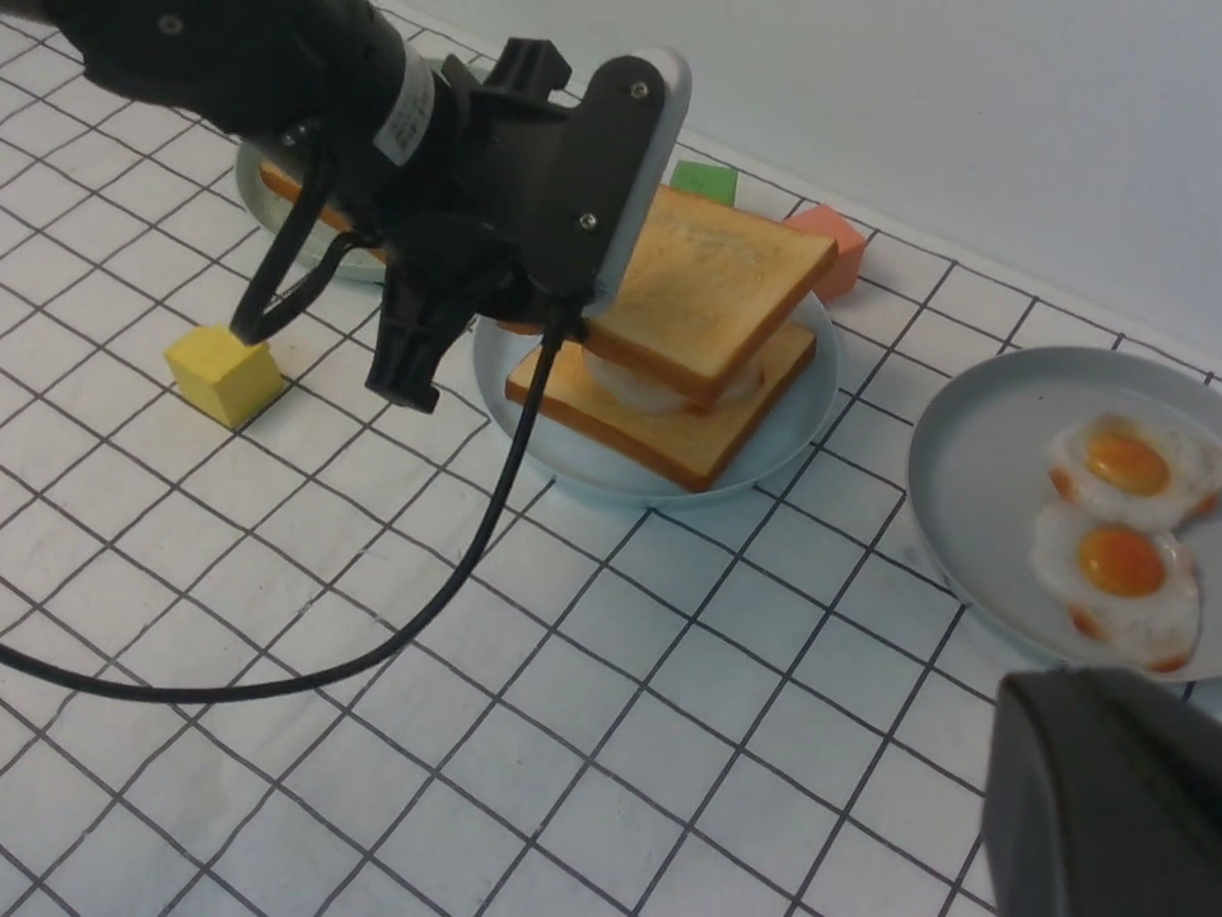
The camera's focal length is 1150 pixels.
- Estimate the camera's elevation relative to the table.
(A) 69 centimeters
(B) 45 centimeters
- (B) 45 centimeters
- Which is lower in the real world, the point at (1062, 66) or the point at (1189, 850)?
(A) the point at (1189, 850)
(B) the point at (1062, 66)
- (B) the point at (1062, 66)
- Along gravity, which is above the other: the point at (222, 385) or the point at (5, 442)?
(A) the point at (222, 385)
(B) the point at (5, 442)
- (A) the point at (222, 385)
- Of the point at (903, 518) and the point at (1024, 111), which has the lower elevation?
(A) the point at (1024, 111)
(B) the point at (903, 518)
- (B) the point at (903, 518)
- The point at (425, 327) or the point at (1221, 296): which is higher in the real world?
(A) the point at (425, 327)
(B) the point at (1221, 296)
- (A) the point at (425, 327)
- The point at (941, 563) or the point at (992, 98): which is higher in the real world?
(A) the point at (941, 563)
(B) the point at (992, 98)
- (B) the point at (992, 98)
